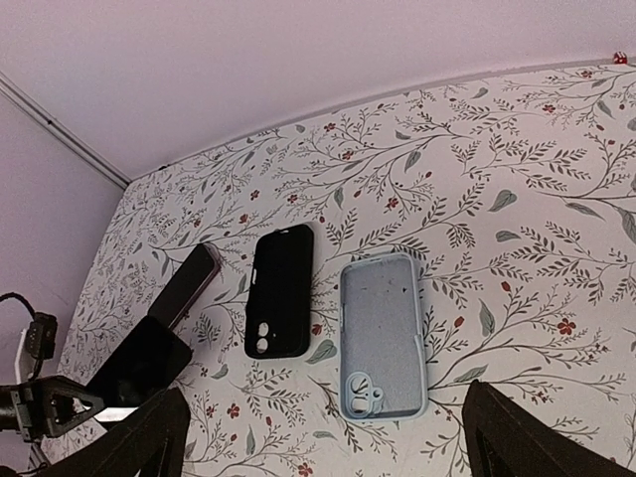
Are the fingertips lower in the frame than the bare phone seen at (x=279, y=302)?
Yes.
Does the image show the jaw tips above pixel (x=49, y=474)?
Yes.
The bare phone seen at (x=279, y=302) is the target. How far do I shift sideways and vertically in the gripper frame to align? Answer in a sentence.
In the gripper's own frame, pointing the fingers straight at the bare phone seen at (x=279, y=302) calls for a shift of 4.3 centimeters to the left and 12.7 centimeters down.
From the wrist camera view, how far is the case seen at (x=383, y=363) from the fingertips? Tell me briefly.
Roughly 19.7 centimeters.
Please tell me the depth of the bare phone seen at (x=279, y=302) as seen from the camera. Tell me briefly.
About 35.5 centimeters.
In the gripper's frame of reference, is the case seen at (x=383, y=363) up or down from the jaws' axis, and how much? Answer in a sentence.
For the arm to point straight at the case seen at (x=383, y=363), its up/down shift in the end effector's frame is 12.9 centimeters down.
